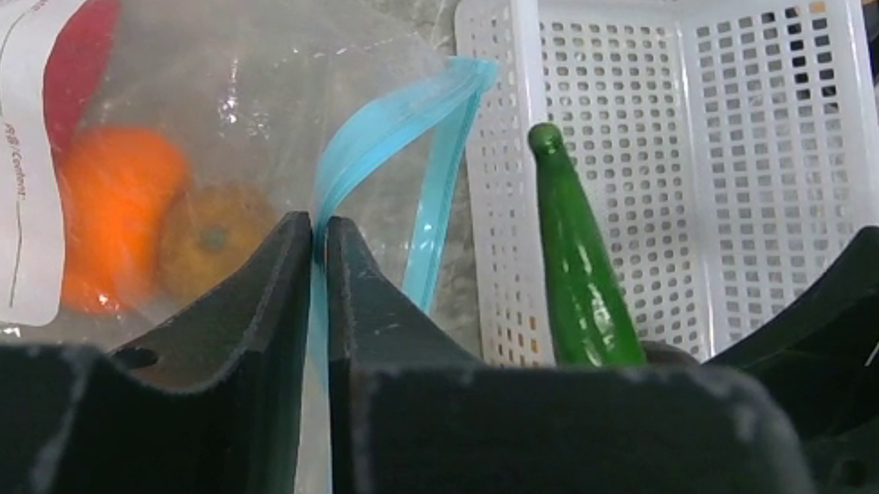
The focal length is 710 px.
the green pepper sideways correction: 8.2 cm to the right
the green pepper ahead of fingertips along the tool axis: 1.4 cm
